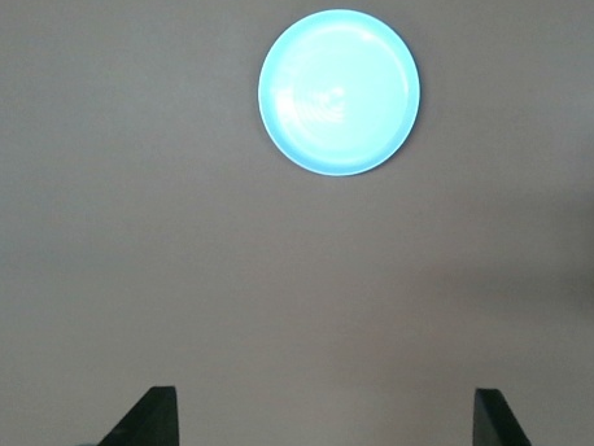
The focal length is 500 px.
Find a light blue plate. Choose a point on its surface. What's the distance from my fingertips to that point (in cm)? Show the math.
Where the fingertips would meet: at (325, 417), depth ≈ 16.4 cm
Light blue plate: at (340, 78), depth ≈ 58.2 cm
Ahead = object depth - fingertip depth = 58.2 - 16.4 = 41.8 cm
Right of the fingertips ≈ -0.9 cm
Down from the fingertips ≈ -23.5 cm
Distance = √(ahead² + right² + down²) = √(41.8² + (-0.9)² + (-23.5)²) = 48.0 cm
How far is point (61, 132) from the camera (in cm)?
62.5
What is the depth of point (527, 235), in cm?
60.2
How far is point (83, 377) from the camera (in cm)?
67.7
